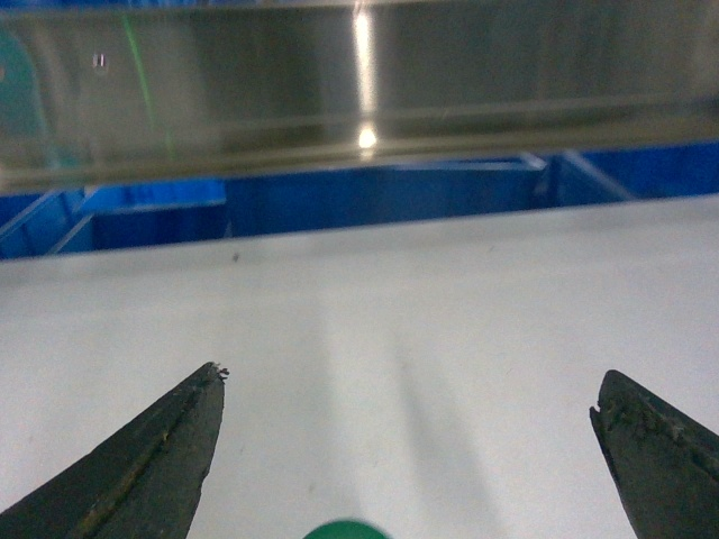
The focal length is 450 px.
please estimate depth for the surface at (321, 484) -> 8.8 inches
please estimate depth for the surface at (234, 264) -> 14.0 inches
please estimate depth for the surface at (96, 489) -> 2.5 inches
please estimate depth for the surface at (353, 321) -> 12.1 inches
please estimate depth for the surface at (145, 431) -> 3.0 inches
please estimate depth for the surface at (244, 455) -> 9.3 inches
